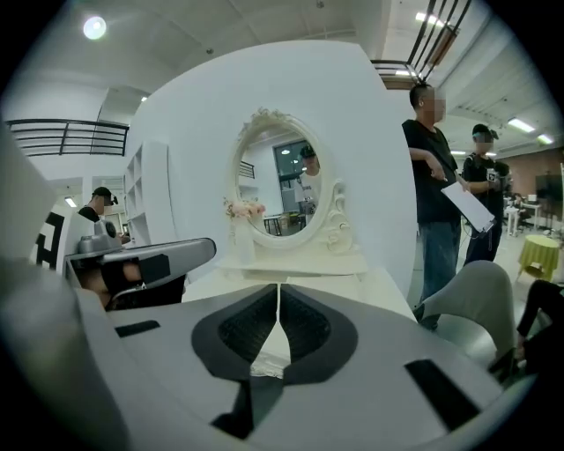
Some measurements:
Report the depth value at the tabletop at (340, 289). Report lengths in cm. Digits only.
36.2

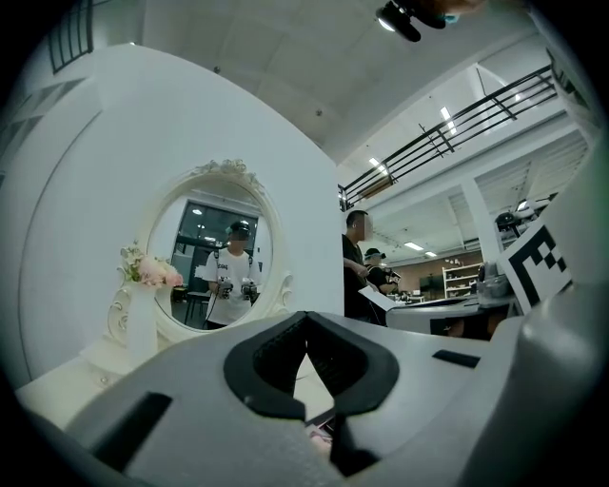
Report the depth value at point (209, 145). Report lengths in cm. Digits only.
49.5

